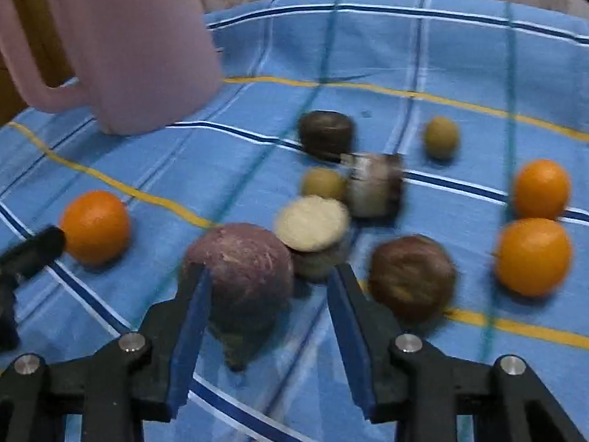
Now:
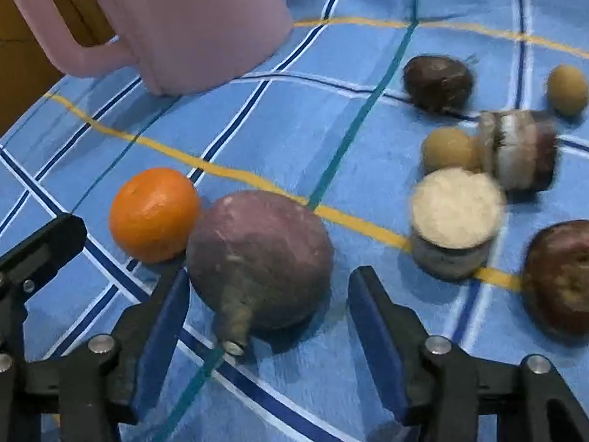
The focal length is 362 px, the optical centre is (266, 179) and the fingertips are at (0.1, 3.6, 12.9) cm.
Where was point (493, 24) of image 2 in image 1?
[391, 83]
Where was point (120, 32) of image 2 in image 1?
[80, 76]
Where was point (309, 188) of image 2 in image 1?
[213, 212]
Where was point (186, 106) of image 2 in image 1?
[128, 146]
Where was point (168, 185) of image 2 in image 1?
[105, 205]
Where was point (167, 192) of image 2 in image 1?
[104, 210]
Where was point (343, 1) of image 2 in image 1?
[269, 61]
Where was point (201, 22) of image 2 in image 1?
[145, 75]
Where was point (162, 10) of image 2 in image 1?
[115, 62]
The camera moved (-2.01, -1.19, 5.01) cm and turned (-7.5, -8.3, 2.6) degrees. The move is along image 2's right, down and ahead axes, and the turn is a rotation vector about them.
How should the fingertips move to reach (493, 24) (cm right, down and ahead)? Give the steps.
Match in image 1: (391, 83)
Lens distortion: too large to triangulate
Estimated depth ≈ 18.5 cm
Right of the camera ≈ 14.8 cm
Down from the camera ≈ -10.1 cm
From the fingertips = (right, down, depth) - fingertips = (14.8, -10.1, 18.5) - (0.1, 3.6, 12.9) = (14.7, -13.7, 5.6) cm
Between the fingers? no
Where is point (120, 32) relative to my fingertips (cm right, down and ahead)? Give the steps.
Match in image 1: (80, 76)
Lens distortion: too large to triangulate
Estimated depth ≈ 24.4 cm
Right of the camera ≈ -11.1 cm
Down from the camera ≈ -11.2 cm
From the fingertips = (right, down, depth) - fingertips = (-11.1, -11.2, 24.4) - (0.1, 3.6, 12.9) = (-11.2, -14.8, 11.5) cm
Between the fingers? no
